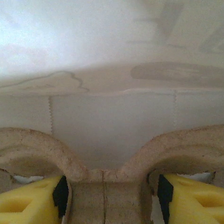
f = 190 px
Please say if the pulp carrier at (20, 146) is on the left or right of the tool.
Should be left.

